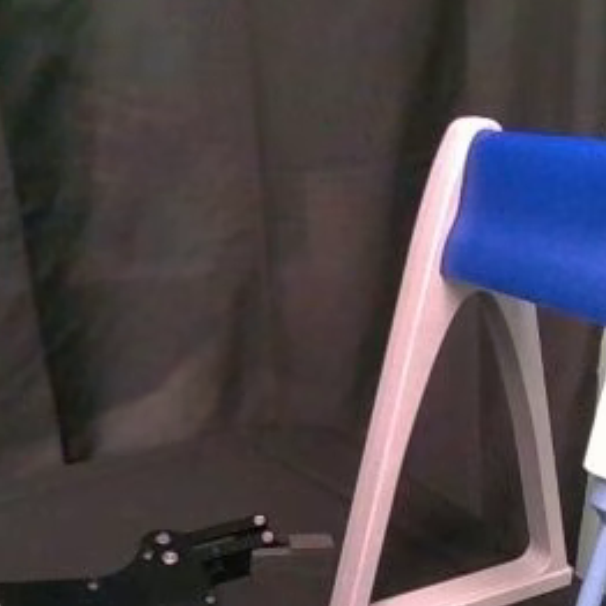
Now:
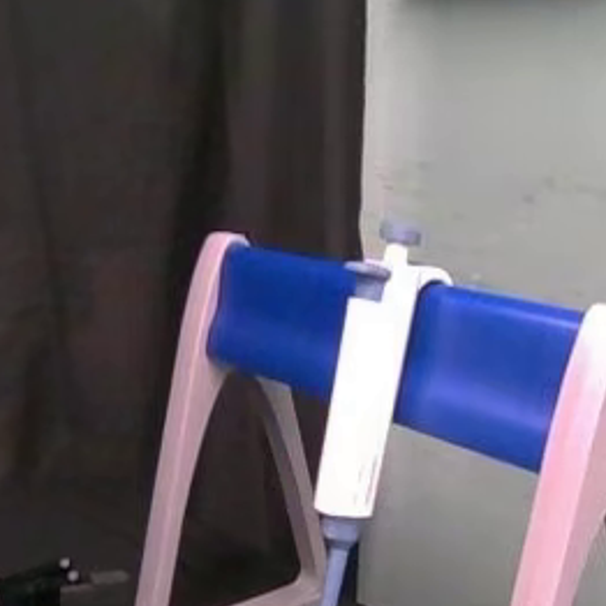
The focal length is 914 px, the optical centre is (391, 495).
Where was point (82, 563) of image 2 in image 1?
[278, 522]
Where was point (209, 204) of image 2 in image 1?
[440, 118]
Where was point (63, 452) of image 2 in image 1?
[267, 395]
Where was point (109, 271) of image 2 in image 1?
[326, 194]
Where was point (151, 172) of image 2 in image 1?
[378, 79]
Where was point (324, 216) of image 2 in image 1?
[572, 132]
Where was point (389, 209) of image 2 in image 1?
out of view
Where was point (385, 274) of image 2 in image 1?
out of view
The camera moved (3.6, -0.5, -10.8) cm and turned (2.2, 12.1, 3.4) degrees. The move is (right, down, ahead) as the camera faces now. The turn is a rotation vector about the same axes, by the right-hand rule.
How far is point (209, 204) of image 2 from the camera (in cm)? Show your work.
Match in image 1: (440, 118)
Lens distortion: small
Without the rotation = (440, 118) rotated by (-2.2, -12.1, -3.4) degrees = (225, 157)
Disparity in y = 157 - 204 = -47 px
Pixels from centre = 157 - 495 = -338 px
Depth = (focal length * move down - pixels from centre * move ahead) / disparity = (914 * (-0.5) - (-338) * (-10.8)) / (-47) = (-457 - 3650.4) / (-47) = -4107.4 / (-47) = 87.4 cm
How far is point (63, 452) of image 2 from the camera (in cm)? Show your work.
Match in image 1: (267, 395)
Lens distortion: small
Without the rotation = (267, 395) rotated by (-2.2, -12.1, -3.4) degrees = (57, 440)
Disparity in y = 440 - 452 = -12 px
Pixels from centre = 440 - 495 = -55 px
Depth = (focal length * move down - pixels from centre * move ahead) / disparity = (914 * (-0.5) - (-55) * (-10.8)) / (-12) = (-457 - 594) / (-12) = -1051 / (-12) = 87.6 cm
